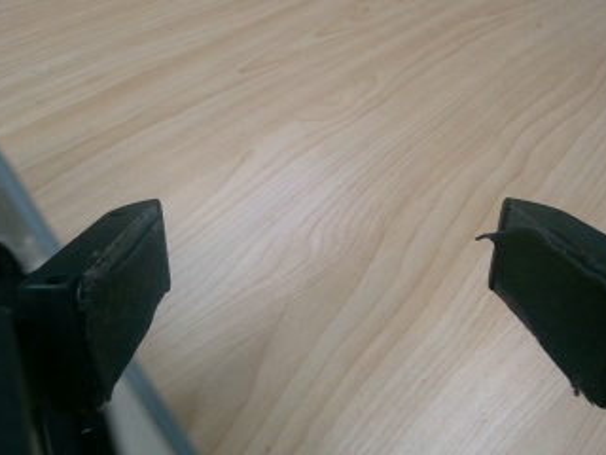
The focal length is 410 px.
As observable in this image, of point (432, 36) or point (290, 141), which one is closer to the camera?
point (290, 141)

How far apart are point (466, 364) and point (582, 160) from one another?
0.190 m

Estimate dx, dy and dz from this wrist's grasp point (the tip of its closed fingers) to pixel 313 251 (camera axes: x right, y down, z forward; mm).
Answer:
(-3, 12, 129)

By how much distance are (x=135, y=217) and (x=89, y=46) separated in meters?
0.275

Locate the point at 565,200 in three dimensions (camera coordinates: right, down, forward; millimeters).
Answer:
(180, -19, 282)

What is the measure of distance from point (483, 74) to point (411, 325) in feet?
0.747

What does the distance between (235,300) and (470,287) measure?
13.6cm

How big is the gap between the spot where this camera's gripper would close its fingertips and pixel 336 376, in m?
0.121

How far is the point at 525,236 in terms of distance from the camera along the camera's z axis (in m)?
0.087

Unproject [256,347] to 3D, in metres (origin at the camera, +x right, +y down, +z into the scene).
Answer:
(-0.024, 0.061, 0.209)

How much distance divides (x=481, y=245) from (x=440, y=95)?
0.423 feet

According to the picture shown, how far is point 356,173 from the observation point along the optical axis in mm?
272

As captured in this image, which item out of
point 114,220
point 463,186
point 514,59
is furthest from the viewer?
point 514,59

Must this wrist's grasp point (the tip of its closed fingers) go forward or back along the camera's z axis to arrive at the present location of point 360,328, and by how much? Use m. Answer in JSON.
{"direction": "forward", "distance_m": 0.110}

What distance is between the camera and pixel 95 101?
0.900ft

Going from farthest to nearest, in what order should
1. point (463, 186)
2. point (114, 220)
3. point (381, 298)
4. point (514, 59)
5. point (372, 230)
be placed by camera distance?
point (514, 59) > point (463, 186) > point (372, 230) > point (381, 298) > point (114, 220)

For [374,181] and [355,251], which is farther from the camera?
[374,181]

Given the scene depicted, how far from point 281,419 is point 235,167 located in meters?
0.149

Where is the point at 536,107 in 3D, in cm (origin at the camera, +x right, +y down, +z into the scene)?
(18.5, -9.5, 32.4)

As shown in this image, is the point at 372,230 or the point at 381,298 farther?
the point at 372,230

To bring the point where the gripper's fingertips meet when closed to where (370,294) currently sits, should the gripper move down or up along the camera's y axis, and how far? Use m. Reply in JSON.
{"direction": "down", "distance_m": 0.036}

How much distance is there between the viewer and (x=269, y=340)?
0.212m

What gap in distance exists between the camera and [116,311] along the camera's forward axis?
75mm

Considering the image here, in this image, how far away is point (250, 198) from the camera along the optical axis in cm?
25.2

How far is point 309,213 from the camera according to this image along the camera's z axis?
0.829ft

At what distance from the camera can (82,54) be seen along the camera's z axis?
11.56 inches

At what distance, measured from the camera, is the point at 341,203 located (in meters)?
0.259
